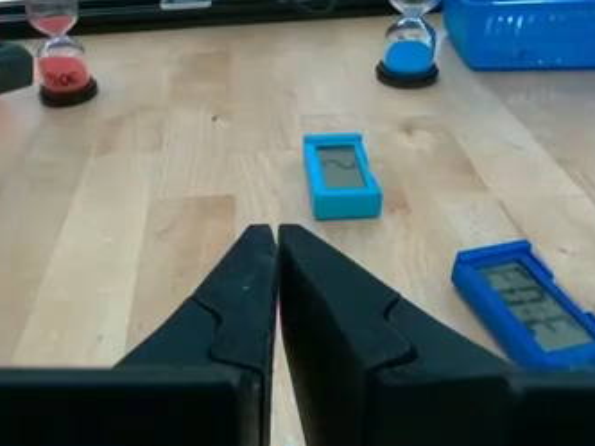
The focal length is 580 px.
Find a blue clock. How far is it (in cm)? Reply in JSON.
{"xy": [341, 181], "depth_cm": 31.5}
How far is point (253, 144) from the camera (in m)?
0.378
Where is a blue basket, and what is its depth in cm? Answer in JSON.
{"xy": [560, 13], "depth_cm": 40.9}
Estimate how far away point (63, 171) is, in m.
0.367
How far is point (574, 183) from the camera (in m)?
0.317
